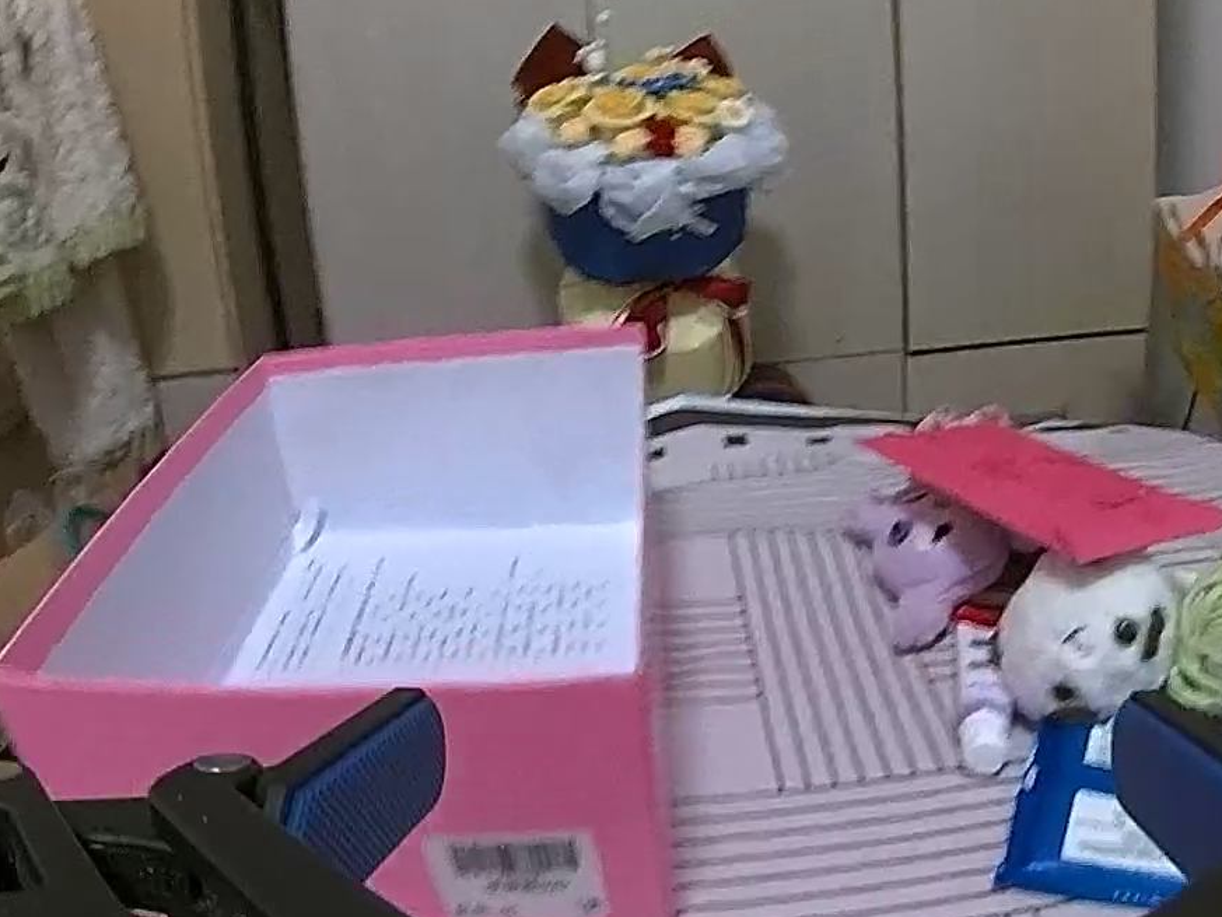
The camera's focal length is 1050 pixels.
**Question:** If I exchange the positions of the flower bouquet and the purple plush, which way does the purple plush travel in this photo, right or left?
**Answer:** left

**Question:** A list of the two items meant to run from right to left was accidentally written left to right. Which item heads that mistaken list, the flower bouquet or the purple plush?
**Answer:** the flower bouquet

**Question:** Printing this photo line by line beginning at the top, would the purple plush start printing later than the flower bouquet?
**Answer:** yes

